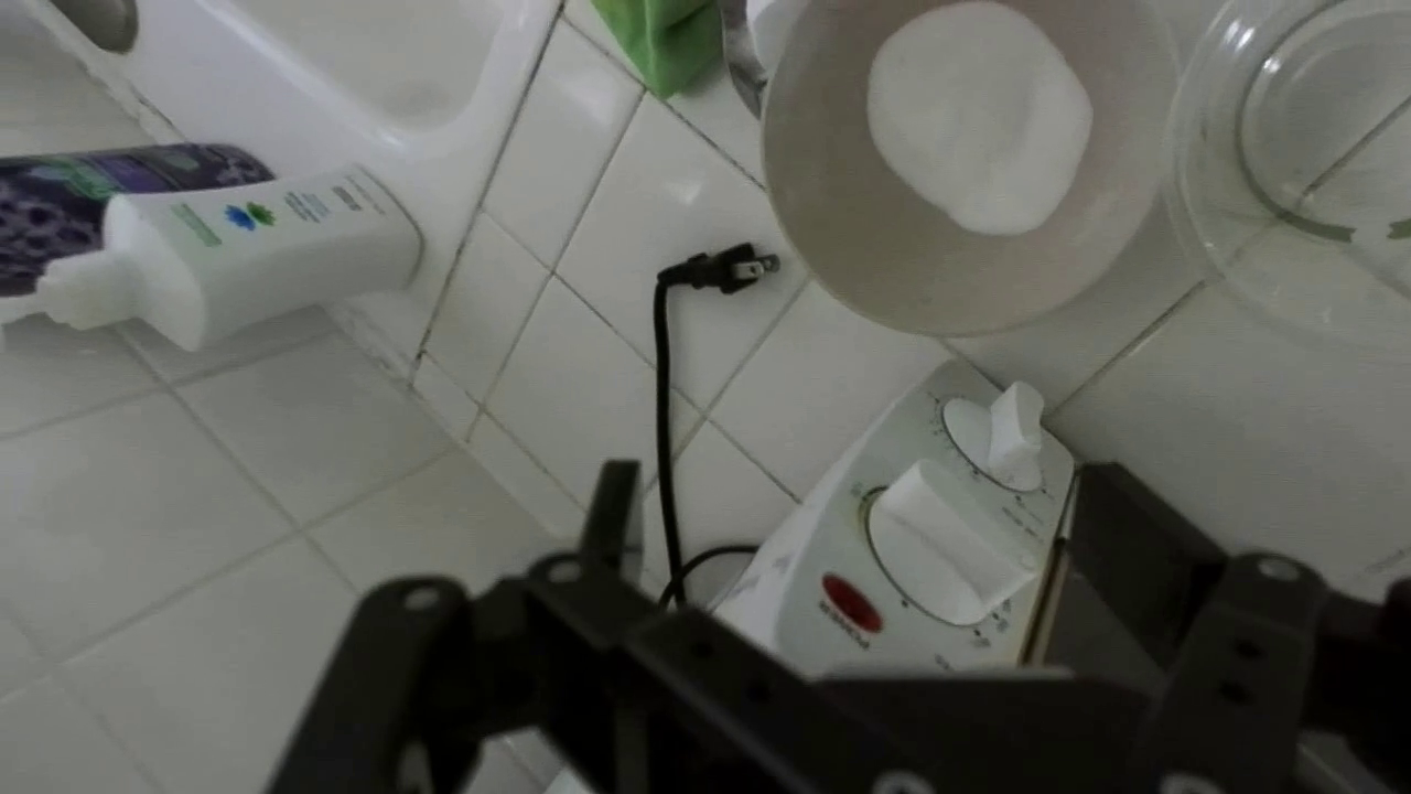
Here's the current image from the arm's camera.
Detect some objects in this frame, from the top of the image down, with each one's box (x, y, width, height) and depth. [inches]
clear plastic container: [1166, 0, 245, 361], 10.1 in
white sink: [28, 0, 531, 363], 17.0 in
white bowl: [763, 0, 413, 336], 11.7 in
purple bottle: [0, 144, 273, 154], 16.2 in
white soap bottle: [0, 167, 422, 184], 14.3 in

